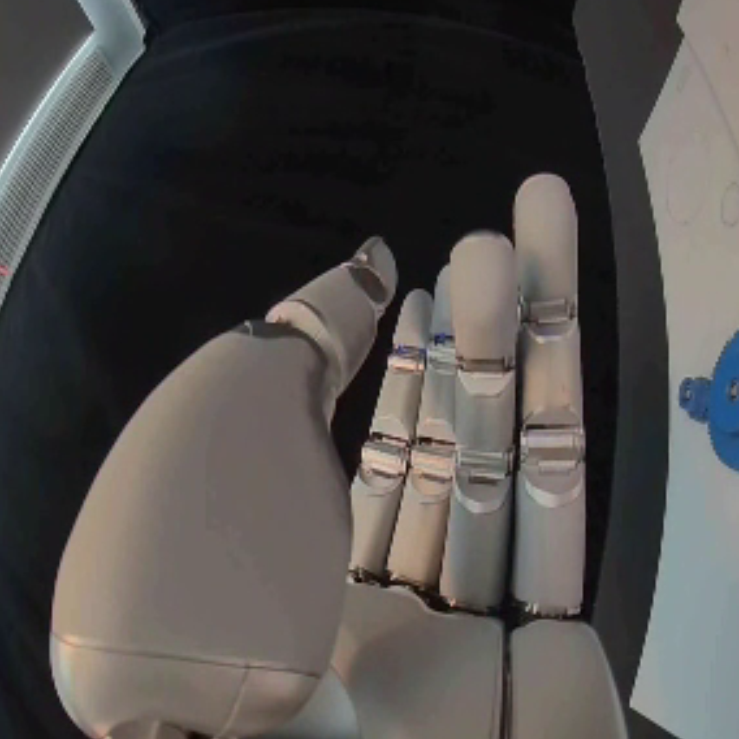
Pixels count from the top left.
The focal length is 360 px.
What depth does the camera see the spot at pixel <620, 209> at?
The depth of the spot at pixel <620, 209> is 32.8 centimeters.

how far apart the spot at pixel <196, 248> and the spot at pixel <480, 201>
The segment joining the spot at pixel <196, 248> and the spot at pixel <480, 201> has a length of 65.4 centimeters.

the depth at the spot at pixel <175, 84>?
Looking through the camera, the spot at pixel <175, 84> is about 100.9 centimeters away.

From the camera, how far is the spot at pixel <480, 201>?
The spot at pixel <480, 201> sits 70.3 centimeters from the camera.

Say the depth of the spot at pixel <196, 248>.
The spot at pixel <196, 248> is at a depth of 77.3 centimeters.

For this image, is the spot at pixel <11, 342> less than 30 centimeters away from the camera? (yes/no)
No

